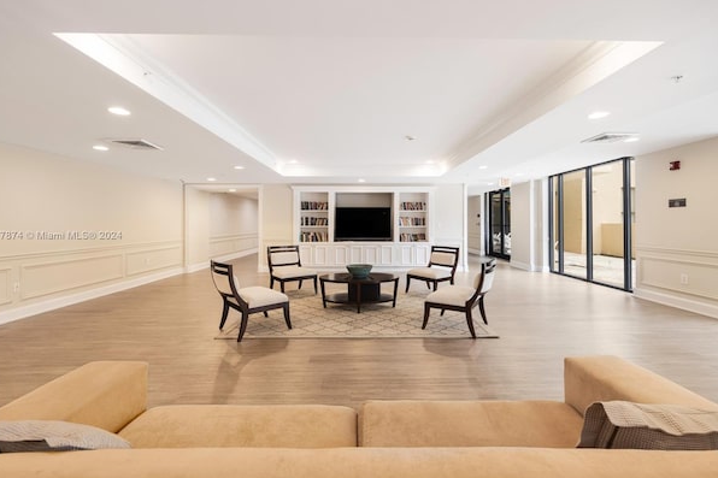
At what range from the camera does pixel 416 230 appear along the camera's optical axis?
9.30 meters

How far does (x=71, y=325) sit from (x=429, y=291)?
5.43m

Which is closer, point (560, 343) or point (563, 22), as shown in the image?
point (563, 22)

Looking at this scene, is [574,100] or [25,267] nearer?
[574,100]

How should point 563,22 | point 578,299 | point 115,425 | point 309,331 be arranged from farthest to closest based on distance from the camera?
point 578,299
point 309,331
point 563,22
point 115,425

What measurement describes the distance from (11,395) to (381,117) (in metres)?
4.56

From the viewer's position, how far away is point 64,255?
5.19m

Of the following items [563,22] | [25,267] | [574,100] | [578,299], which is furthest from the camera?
[578,299]

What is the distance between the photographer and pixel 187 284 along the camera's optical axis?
6.95 m

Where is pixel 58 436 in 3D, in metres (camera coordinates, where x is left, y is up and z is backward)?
(0.73, -0.48, -0.78)

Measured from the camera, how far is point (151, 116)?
3352mm

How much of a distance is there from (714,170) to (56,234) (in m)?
9.86

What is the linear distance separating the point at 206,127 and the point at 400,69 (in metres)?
2.39

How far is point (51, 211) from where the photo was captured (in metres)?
4.97

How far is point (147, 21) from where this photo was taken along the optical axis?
6.02 feet

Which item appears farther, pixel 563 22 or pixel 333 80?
pixel 333 80

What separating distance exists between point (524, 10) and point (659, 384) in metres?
1.95

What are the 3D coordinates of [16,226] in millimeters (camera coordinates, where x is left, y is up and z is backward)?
(4845, 171, -4467)

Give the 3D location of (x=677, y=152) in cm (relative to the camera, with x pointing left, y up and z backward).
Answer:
(-495, 135, -511)

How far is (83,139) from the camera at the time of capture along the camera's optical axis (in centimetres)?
422

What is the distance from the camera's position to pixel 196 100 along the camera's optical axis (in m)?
3.59

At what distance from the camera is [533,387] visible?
8.70 feet

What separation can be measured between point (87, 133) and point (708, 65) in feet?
20.2
